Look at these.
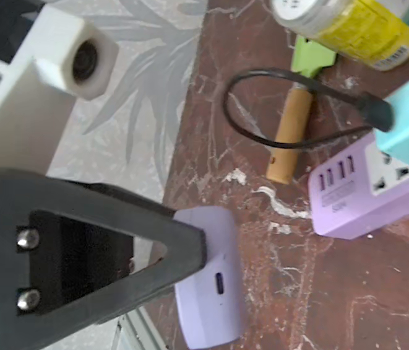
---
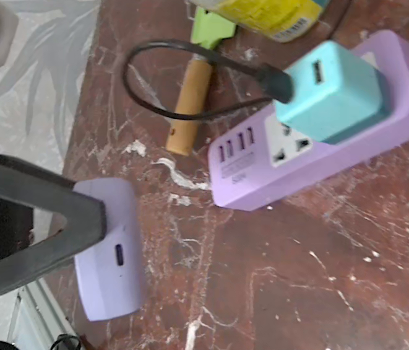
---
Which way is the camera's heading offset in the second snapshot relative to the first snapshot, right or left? right
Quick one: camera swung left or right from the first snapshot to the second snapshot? right
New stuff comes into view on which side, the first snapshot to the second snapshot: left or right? right
